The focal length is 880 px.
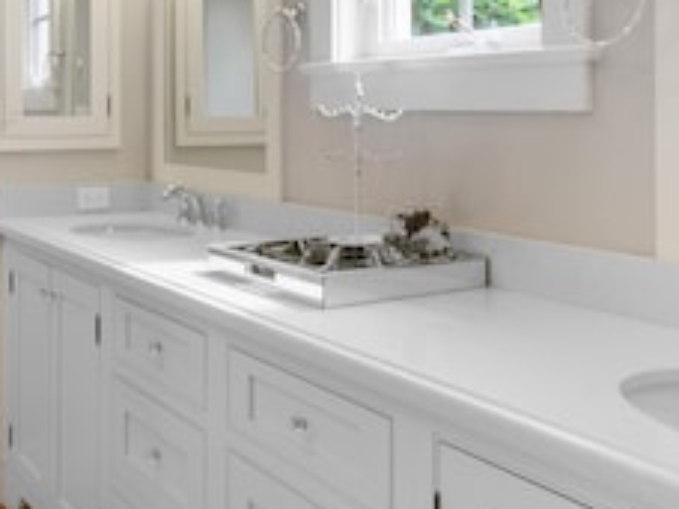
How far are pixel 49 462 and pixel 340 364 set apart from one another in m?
1.44

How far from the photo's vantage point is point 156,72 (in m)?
2.94

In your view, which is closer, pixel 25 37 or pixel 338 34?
pixel 338 34

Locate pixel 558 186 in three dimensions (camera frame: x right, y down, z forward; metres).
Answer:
(0.39, -0.14, 1.71)

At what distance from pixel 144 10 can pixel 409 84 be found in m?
1.37

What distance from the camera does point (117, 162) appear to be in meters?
2.98

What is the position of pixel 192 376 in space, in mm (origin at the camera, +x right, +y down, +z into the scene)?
(-291, 229, 1735)

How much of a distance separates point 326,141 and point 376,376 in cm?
111

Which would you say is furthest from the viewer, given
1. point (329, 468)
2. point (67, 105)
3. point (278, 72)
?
point (67, 105)

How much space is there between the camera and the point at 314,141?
2.30 meters

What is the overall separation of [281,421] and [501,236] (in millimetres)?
601

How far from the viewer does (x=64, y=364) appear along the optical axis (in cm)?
229

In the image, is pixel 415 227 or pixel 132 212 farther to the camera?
pixel 132 212

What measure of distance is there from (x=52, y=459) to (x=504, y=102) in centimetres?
154

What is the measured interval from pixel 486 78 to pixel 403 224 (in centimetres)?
35

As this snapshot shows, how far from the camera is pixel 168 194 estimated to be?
2.87m

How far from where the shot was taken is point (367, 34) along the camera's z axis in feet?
7.09

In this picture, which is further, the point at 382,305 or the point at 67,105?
the point at 67,105

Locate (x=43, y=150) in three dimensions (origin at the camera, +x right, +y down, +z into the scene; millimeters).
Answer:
(-980, -341, 2796)

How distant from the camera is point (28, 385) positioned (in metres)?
2.55

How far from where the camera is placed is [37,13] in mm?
2716

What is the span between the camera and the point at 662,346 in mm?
1411

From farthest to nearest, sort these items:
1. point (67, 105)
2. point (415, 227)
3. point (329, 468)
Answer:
point (67, 105) → point (415, 227) → point (329, 468)
